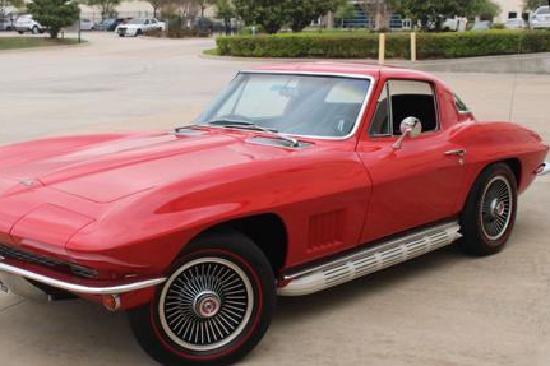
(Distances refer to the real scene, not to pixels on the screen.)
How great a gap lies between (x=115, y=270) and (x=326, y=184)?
4.55 feet

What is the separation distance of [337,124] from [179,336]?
1755 mm

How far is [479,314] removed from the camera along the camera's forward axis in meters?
4.60

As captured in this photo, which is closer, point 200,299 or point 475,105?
point 200,299

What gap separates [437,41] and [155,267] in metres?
25.5

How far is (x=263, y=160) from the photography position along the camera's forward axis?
13.6 feet

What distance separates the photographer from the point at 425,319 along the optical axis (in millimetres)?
4504

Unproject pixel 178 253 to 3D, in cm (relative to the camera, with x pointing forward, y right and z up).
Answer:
(353, -44, -32)

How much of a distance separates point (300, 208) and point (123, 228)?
109 cm

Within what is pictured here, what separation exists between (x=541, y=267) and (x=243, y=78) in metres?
2.48

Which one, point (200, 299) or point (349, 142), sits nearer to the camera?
point (200, 299)

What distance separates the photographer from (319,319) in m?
4.49

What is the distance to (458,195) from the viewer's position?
17.7ft

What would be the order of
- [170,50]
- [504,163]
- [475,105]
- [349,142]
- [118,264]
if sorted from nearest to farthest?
[118,264] → [349,142] → [504,163] → [475,105] → [170,50]

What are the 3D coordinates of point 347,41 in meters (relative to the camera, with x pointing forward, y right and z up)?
(28.83, 2.65, 5.18)

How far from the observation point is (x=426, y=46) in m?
27.8

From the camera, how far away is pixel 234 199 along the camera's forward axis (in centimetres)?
381

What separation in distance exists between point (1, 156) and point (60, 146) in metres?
0.38

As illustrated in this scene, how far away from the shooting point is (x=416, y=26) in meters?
34.0

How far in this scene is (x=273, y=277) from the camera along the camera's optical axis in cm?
393

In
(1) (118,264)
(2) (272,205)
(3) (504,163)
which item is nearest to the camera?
(1) (118,264)

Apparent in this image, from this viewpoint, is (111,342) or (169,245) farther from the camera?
(111,342)

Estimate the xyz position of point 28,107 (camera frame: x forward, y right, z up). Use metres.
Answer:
(15.42, -4.89, 1.50)
